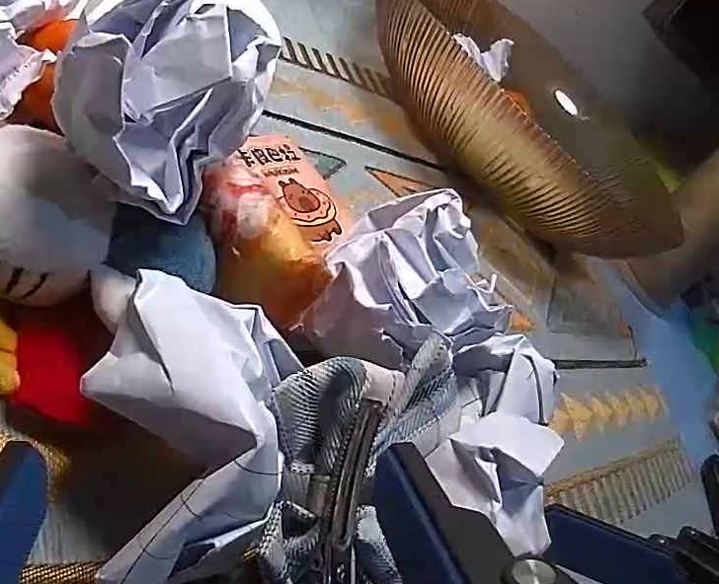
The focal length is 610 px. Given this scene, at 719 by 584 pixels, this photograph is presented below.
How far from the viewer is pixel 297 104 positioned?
0.30m

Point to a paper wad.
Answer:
[203, 425]

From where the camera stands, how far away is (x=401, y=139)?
34.8cm

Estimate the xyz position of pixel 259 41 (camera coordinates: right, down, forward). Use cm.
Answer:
(-2.1, -5.8, 13.1)

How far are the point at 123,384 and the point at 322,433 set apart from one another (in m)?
0.05

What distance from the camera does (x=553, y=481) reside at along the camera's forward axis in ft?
0.81

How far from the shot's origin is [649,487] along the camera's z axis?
0.990ft

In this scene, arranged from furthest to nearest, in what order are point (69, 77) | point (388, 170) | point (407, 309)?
point (388, 170) > point (407, 309) > point (69, 77)

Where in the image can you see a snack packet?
(282, 198)

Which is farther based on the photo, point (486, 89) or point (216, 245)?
point (486, 89)

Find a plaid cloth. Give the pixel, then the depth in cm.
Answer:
[342, 524], 13.6 cm

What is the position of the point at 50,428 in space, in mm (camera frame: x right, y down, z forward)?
(-73, 34, 130)

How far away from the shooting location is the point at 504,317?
0.19 metres

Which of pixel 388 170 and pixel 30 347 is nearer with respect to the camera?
pixel 30 347

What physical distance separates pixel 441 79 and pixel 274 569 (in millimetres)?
246

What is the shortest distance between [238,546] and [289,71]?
26.6cm

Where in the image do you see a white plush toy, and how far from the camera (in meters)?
[16, 218], 0.114 meters

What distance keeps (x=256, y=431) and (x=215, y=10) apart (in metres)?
0.09

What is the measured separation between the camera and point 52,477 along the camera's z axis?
123mm

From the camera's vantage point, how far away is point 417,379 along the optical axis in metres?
0.15

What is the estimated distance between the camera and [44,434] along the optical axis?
12.8cm
